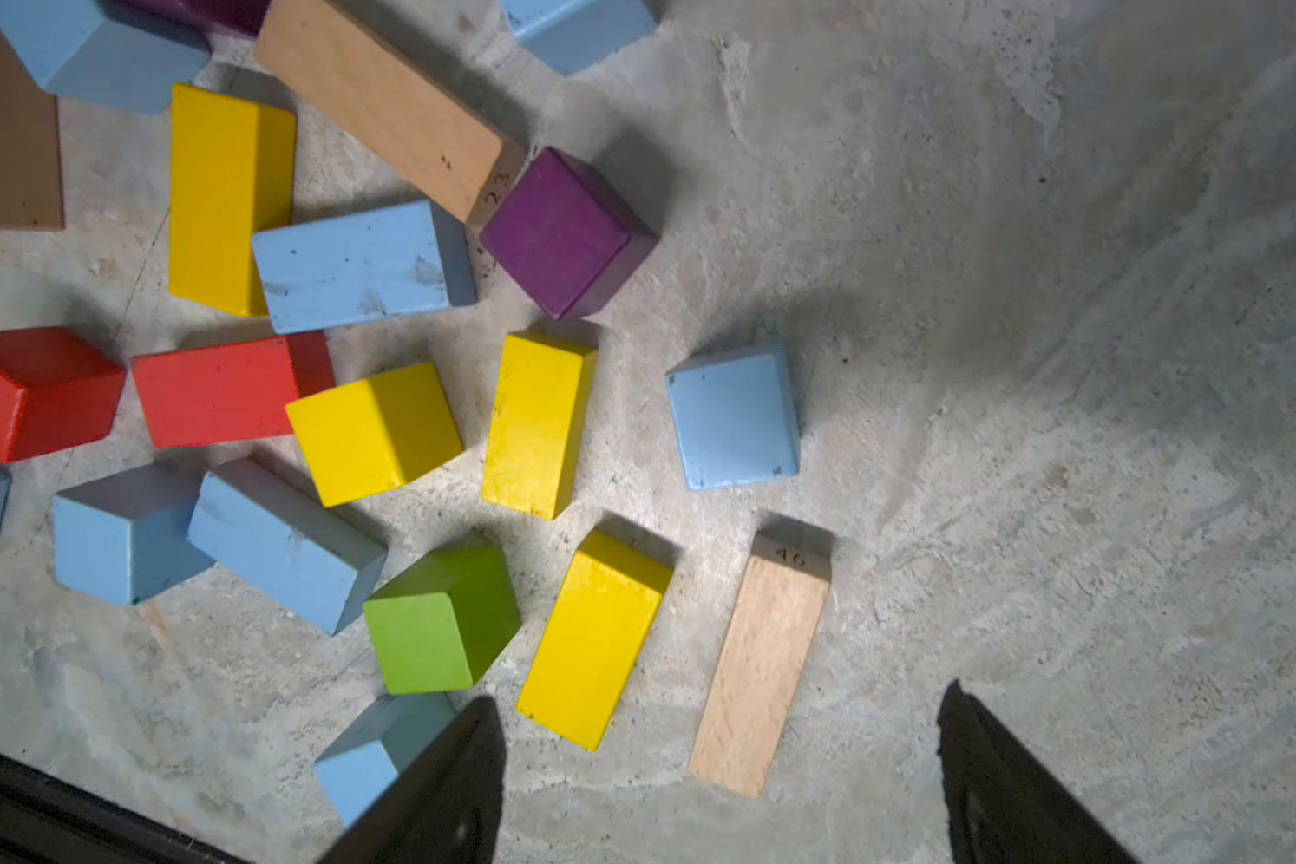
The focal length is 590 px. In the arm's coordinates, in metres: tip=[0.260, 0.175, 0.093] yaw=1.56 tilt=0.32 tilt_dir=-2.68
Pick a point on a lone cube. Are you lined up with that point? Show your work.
Lone cube: pixel (734, 417)
Spot straight below the gripper: (754, 513)
Error right in the image ≈ -0.003 m
Error up in the image ≈ 0.035 m
Image right, in the arm's axes = (cos(yaw), sin(yaw)) = (cos(1.56), sin(1.56)) = (0.011, 1.000)
Image up, in the arm's axes = (-sin(yaw), cos(yaw)) = (-1.000, 0.011)
Move = error right × image right + error up × image up = -0.003 × (0.011, 1.000) + 0.035 × (-1.000, 0.011) = (-0.035, -0.003) m
Goal = tip + move = (0.260, 0.175) + (-0.035, -0.003) = (0.225, 0.172) m
Length of the move = √((-0.035)² + (-0.003)²) = 0.035 m
Lined up (within 0.02 m)? 0.035 ≥ 0.02, so no
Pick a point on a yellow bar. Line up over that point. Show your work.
Yellow bar: pixel (536, 422)
Spot straight below the gripper: (754, 513)
Error right in the image ≈ -0.065 m
Error up in the image ≈ 0.028 m
Image right, in the arm's axes = (cos(yaw), sin(yaw)) = (cos(1.56), sin(1.56)) = (0.011, 1.000)
Image up, in the arm's axes = (-sin(yaw), cos(yaw)) = (-1.000, 0.011)
Move = error right × image right + error up × image up = -0.065 × (0.011, 1.000) + 0.028 × (-1.000, 0.011) = (-0.029, -0.065) m
Goal = tip + move = (0.260, 0.175) + (-0.029, -0.065) = (0.231, 0.110) m
Length of the move = √((-0.029)² + (-0.065)²) = 0.071 m
Lined up already (within 0.02 m)? 0.071 ≥ 0.02, so no
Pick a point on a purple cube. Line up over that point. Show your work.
Purple cube: pixel (569, 233)
Spot straight below the gripper: (754, 513)
Error right in the image ≈ -0.046 m
Error up in the image ≈ 0.078 m
Image right, in the arm's axes = (cos(yaw), sin(yaw)) = (cos(1.56), sin(1.56)) = (0.011, 1.000)
Image up, in the arm's axes = (-sin(yaw), cos(yaw)) = (-1.000, 0.011)
Move = error right × image right + error up × image up = -0.046 × (0.011, 1.000) + 0.078 × (-1.000, 0.011) = (-0.079, -0.045) m
Goal = tip + move = (0.260, 0.175) + (-0.079, -0.045) = (0.181, 0.130) m
Length of the move = √((-0.079)² + (-0.045)²) = 0.091 m
Lined up already (within 0.02 m)? 0.091 ≥ 0.02, so no
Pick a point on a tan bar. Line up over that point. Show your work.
Tan bar: pixel (762, 656)
Spot straight below the gripper: (754, 513)
Error right in the image ≈ 0.004 m
Error up in the image ≈ -0.037 m
Image right, in the arm's axes = (cos(yaw), sin(yaw)) = (cos(1.56), sin(1.56)) = (0.011, 1.000)
Image up, in the arm's axes = (-sin(yaw), cos(yaw)) = (-1.000, 0.011)
Move = error right × image right + error up × image up = 0.004 × (0.011, 1.000) + (-0.037) × (-1.000, 0.011) = (0.037, 0.004) m
Goal = tip + move = (0.260, 0.175) + (0.037, 0.004) = (0.297, 0.179) m
Length of the move = √(0.037² + 0.004²) = 0.037 m
Lined up already (within 0.02 m)? 0.037 ≥ 0.02, so no
